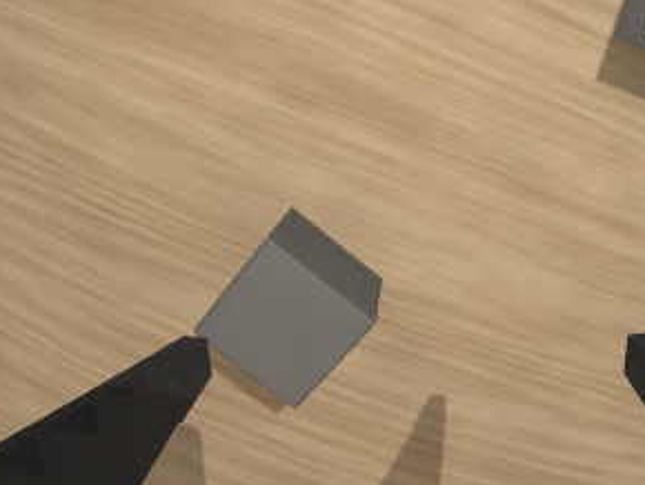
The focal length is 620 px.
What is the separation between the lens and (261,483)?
0.902ft

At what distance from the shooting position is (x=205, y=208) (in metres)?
0.240

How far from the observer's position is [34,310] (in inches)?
10.51

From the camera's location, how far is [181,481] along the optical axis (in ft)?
0.925

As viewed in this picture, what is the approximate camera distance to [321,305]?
19.7 centimetres

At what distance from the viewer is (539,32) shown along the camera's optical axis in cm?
20.3

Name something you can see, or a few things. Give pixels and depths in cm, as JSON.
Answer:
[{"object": "block", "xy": [294, 310], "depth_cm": 19.9}]

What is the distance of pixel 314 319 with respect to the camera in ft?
0.651

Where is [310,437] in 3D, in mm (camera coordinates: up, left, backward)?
(-85, 7, -263)

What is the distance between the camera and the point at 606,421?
243 millimetres
